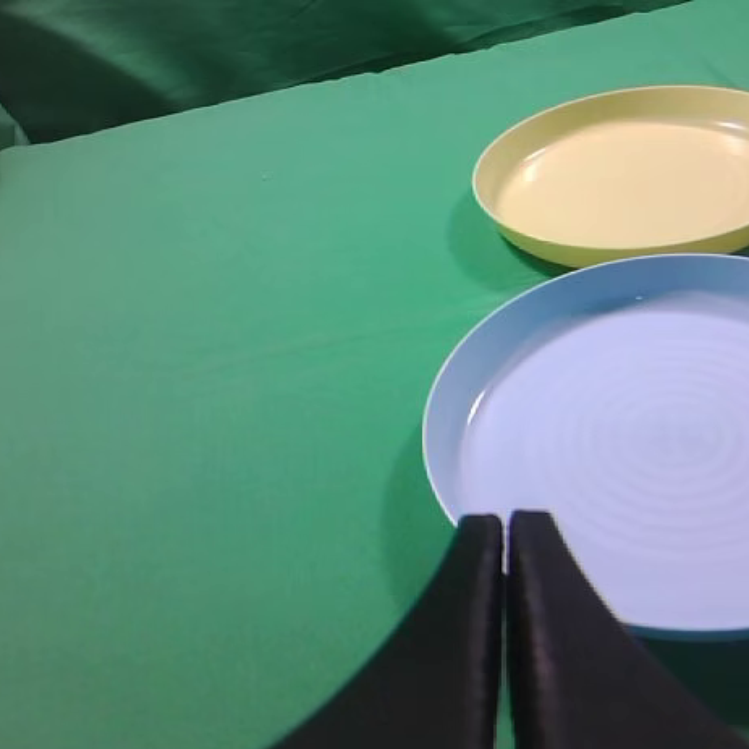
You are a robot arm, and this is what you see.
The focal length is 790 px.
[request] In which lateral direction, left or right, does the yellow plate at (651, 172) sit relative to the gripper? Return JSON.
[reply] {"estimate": "right"}
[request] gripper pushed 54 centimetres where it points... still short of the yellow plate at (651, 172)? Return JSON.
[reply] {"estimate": false}
